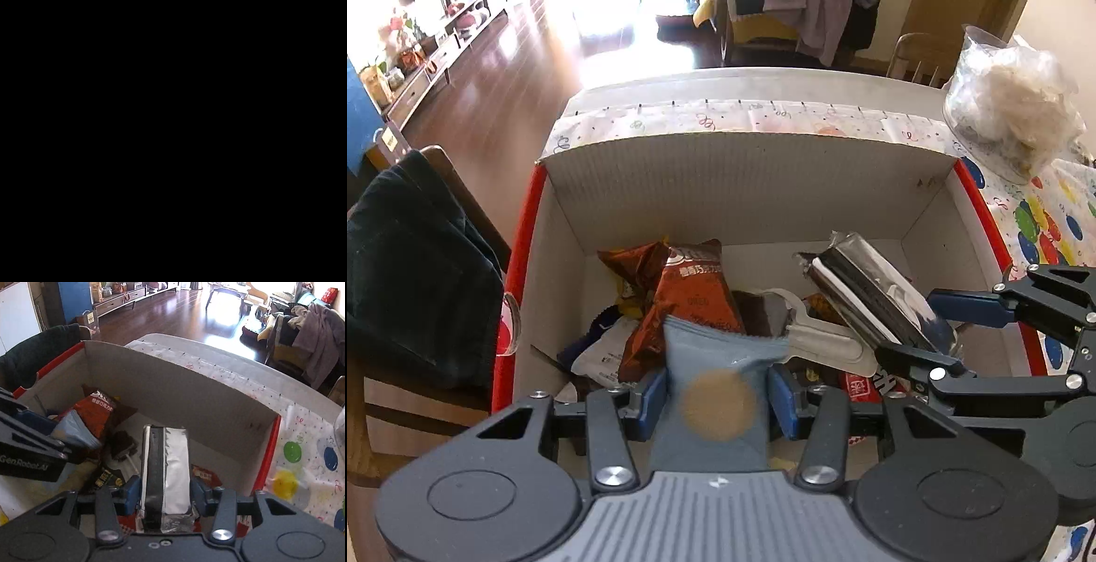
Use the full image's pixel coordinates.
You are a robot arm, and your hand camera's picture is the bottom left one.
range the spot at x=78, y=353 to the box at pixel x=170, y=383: 0.148 m
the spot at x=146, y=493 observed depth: 0.117 m
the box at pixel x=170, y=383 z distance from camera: 0.225 m
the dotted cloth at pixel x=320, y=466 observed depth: 0.253 m
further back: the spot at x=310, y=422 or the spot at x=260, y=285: the spot at x=260, y=285
